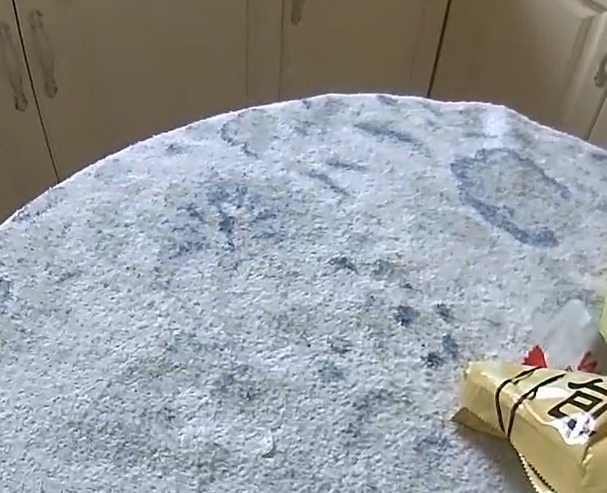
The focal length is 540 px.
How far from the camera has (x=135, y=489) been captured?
0.153 metres

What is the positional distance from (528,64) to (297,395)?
3.380 ft

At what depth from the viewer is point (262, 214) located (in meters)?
0.247

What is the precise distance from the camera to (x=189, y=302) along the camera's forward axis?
0.208 m

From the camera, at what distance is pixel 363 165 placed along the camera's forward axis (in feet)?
0.917

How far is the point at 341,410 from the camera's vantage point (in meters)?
0.177

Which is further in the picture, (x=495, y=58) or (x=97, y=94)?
(x=495, y=58)

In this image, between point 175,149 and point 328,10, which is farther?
point 328,10

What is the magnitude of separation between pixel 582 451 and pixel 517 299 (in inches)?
4.15

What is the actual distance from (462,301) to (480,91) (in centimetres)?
103.9

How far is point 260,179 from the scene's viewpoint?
10.48 inches

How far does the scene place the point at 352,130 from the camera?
0.995ft

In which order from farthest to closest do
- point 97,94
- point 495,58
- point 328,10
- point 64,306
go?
point 495,58, point 328,10, point 97,94, point 64,306

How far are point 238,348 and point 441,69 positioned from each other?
1.147 m

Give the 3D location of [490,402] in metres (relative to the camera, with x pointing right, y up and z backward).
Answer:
(0.058, -0.046, -0.156)

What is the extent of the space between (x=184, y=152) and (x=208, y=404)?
0.494 ft

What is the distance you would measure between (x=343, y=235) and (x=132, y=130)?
686mm

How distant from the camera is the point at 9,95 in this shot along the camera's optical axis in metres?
0.658

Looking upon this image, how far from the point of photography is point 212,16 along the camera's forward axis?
79.4 cm

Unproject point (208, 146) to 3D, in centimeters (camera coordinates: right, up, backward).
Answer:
(-5.0, 5.5, -28.5)

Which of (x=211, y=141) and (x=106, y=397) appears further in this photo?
(x=211, y=141)

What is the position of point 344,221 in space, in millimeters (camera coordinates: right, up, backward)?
(18, 12, -245)

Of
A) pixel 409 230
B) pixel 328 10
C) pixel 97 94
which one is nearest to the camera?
pixel 409 230
